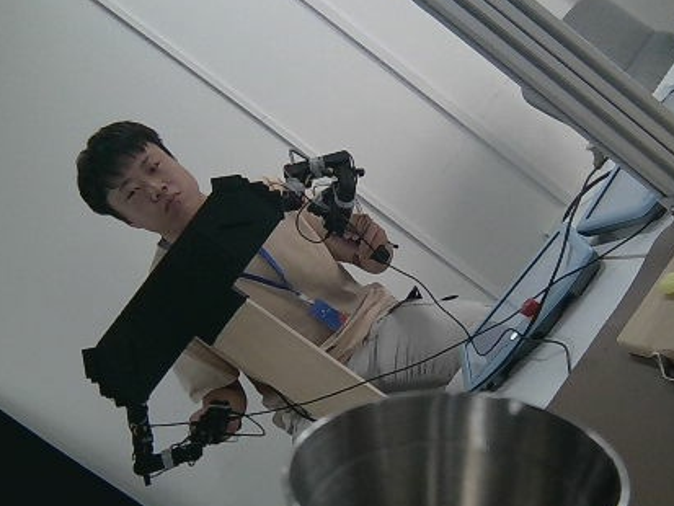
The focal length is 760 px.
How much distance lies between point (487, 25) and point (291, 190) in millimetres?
706

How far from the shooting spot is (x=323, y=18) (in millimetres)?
2660

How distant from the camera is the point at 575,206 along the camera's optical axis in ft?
4.363

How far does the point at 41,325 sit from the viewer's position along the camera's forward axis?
248.2cm

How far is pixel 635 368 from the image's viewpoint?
0.598 metres

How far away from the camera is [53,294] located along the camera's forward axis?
2.493 metres

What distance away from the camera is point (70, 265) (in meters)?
2.507

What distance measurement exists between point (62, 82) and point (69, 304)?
2.359 ft

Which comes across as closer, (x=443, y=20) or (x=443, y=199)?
(x=443, y=20)

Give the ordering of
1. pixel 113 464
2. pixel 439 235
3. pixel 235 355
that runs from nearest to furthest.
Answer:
pixel 235 355
pixel 113 464
pixel 439 235

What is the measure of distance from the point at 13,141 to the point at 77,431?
0.954 metres

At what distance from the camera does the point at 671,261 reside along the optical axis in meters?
0.623

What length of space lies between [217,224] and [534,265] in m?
0.539

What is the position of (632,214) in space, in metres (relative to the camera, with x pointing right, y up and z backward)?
(0.414, 0.054, -1.048)

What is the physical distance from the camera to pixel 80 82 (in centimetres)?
255.6

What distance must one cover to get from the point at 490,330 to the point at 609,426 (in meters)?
0.684

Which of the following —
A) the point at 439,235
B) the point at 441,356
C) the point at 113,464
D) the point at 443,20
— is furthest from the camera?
the point at 439,235

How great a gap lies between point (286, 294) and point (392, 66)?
121.4cm

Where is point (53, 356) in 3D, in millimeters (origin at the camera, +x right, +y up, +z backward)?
(-909, -335, -2478)

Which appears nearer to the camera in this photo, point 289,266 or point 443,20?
point 443,20

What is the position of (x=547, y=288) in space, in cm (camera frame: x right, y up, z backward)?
(31.6, -5.2, -112.2)

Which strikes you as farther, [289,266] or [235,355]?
[289,266]

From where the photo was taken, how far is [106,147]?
1.692 metres
